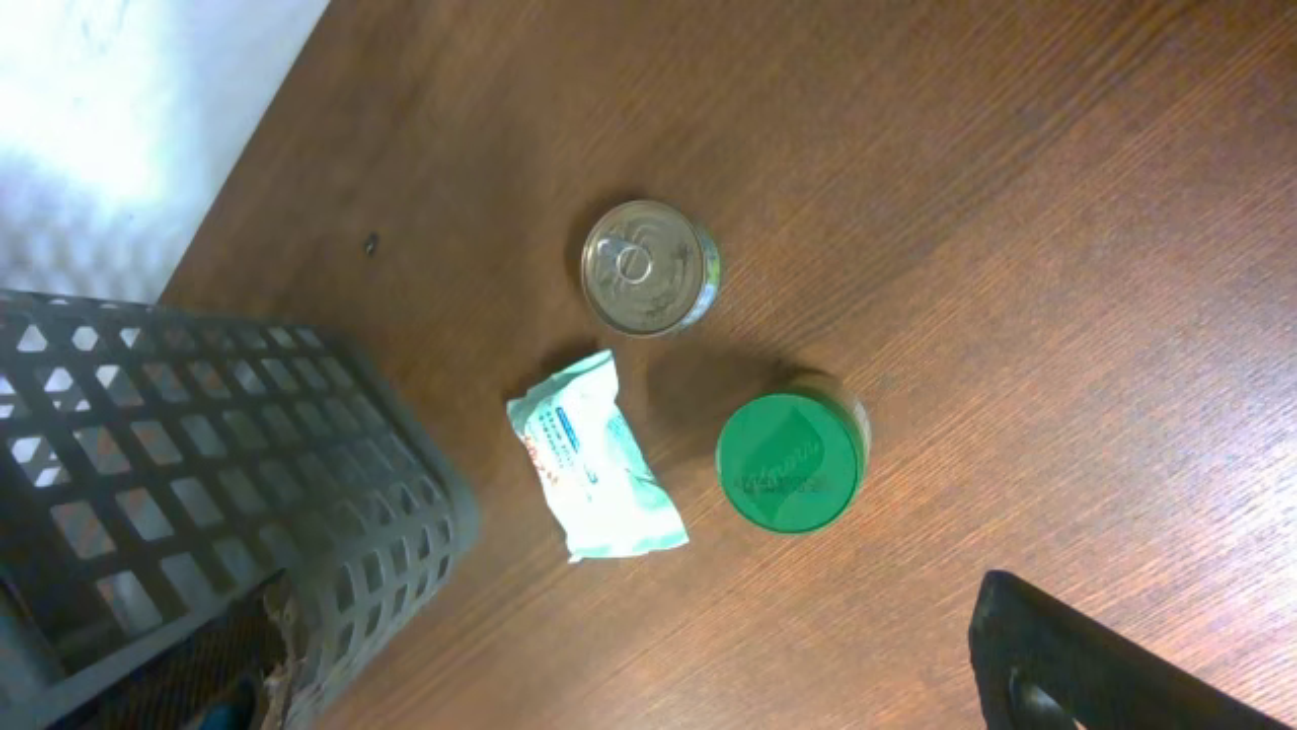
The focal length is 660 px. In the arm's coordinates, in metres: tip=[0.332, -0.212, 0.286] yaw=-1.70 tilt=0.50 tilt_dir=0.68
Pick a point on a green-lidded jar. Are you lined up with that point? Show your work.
Green-lidded jar: at (795, 436)
Where the gripper would land: (821, 400)
Offset right in the picture ≈ -0.011 m
Offset up in the picture ≈ -0.017 m
Picture right, in the arm's axes = (cos(yaw), sin(yaw)) = (cos(-1.70), sin(-1.70)) = (-0.129, -0.992)
Picture up, in the arm's axes = (-sin(yaw), cos(yaw)) = (0.992, -0.129)
Move = offset right × picture right + offset up × picture up = -0.011 × (-0.129, -0.992) + (-0.017) × (0.992, -0.129) = (-0.015, 0.013) m
Goal = tip + move = (0.332, -0.212) + (-0.015, 0.013) = (0.317, -0.199) m
Distance to move = √((-0.015)² + 0.013²) = 0.01985 m
Lined up (within 0.02 m)? 0.01985 < 0.02, so yes
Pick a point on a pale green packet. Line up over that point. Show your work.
Pale green packet: at (604, 497)
Where the gripper would land: (821, 400)
Offset right in the picture ≈ -0.125 m
Offset up in the picture ≈ -0.070 m
Picture right, in the arm's axes = (cos(yaw), sin(yaw)) = (cos(-1.70), sin(-1.70)) = (-0.129, -0.992)
Picture up, in the arm's axes = (-sin(yaw), cos(yaw)) = (0.992, -0.129)
Move = offset right × picture right + offset up × picture up = -0.125 × (-0.129, -0.992) + (-0.070) × (0.992, -0.129) = (-0.053, 0.133) m
Goal = tip + move = (0.332, -0.212) + (-0.053, 0.133) = (0.279, -0.079) m
Distance to move = √((-0.053)² + 0.133²) = 0.143 m
Lined up before the move (within 0.02 m)? 0.143 ≥ 0.02, so no
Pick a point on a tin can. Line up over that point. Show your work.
Tin can: at (651, 256)
Where the gripper would land: (821, 400)
Offset right in the picture ≈ -0.100 m
Offset up in the picture ≈ 0.069 m
Picture right, in the arm's axes = (cos(yaw), sin(yaw)) = (cos(-1.70), sin(-1.70)) = (-0.129, -0.992)
Picture up, in the arm's axes = (-sin(yaw), cos(yaw)) = (0.992, -0.129)
Move = offset right × picture right + offset up × picture up = -0.100 × (-0.129, -0.992) + 0.069 × (0.992, -0.129) = (0.081, 0.090) m
Goal = tip + move = (0.332, -0.212) + (0.081, 0.090) = (0.413, -0.122) m
Distance to move = √(0.081² + 0.090²) = 0.121 m
Lined up before the move (within 0.02 m)? 0.121 ≥ 0.02, so no
